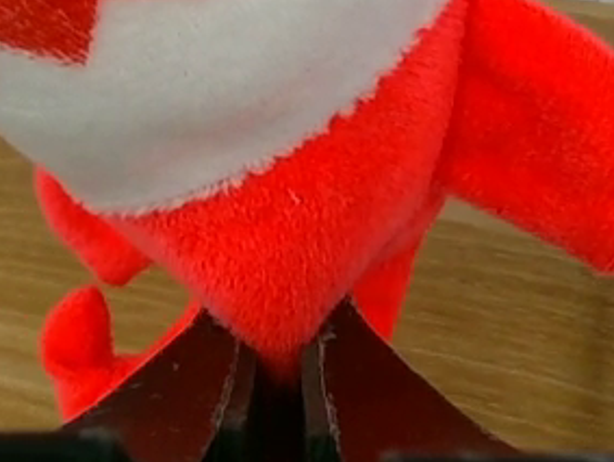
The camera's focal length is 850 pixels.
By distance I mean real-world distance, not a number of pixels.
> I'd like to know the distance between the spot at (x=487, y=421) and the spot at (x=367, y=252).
About 12.1 cm.
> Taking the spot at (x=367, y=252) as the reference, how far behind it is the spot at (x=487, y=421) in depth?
About 10.6 cm.
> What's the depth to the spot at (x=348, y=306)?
About 11.4 cm.
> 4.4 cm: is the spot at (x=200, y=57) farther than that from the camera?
Yes.
